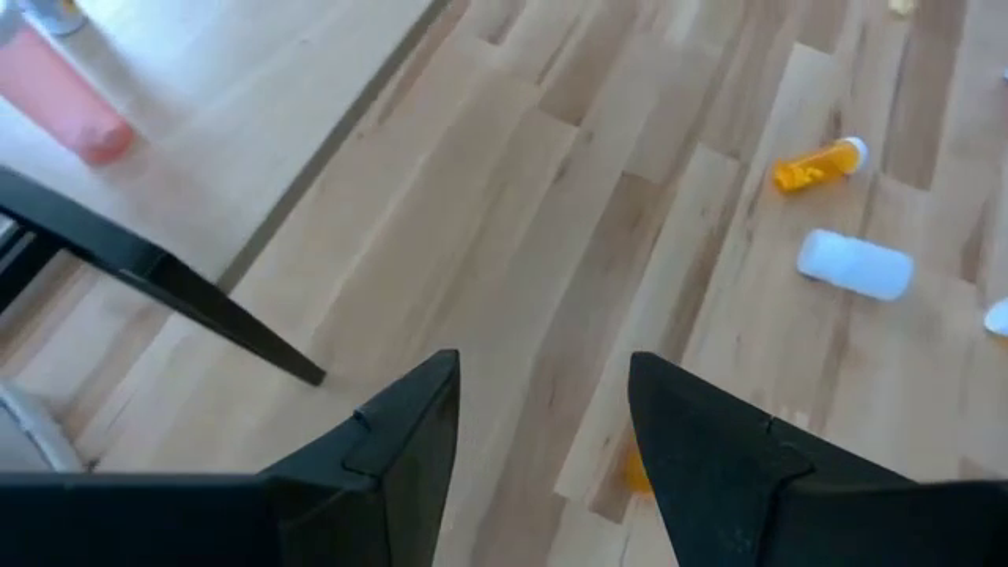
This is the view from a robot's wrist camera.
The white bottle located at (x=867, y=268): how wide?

~3.2 cm.

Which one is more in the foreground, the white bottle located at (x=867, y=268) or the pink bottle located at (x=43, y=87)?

The pink bottle.

